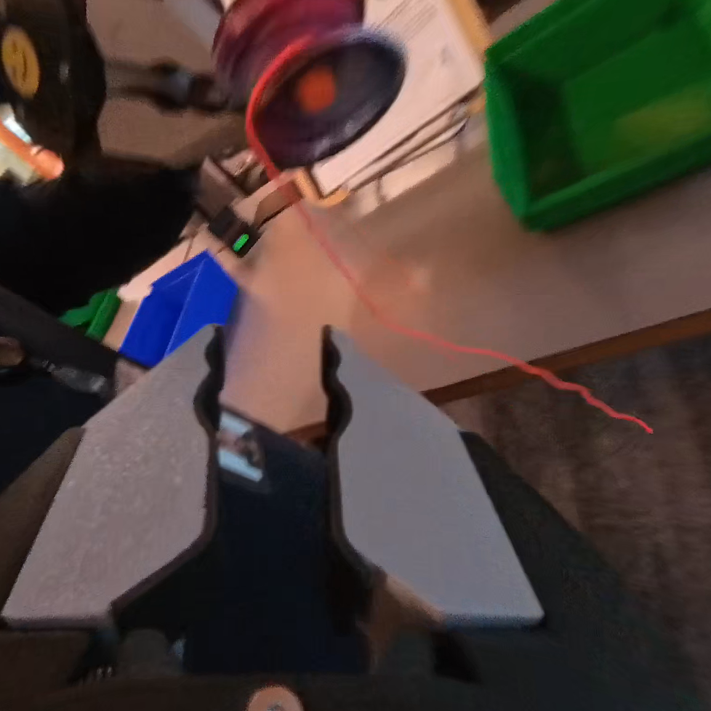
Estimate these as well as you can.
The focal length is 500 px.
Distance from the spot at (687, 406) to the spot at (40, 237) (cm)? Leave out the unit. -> 126.1
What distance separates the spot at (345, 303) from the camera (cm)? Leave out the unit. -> 77.5
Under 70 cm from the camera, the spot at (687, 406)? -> no
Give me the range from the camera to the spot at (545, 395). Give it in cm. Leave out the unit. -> 138.1
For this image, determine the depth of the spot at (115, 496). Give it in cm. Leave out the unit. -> 7.3
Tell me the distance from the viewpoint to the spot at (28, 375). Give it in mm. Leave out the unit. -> 261
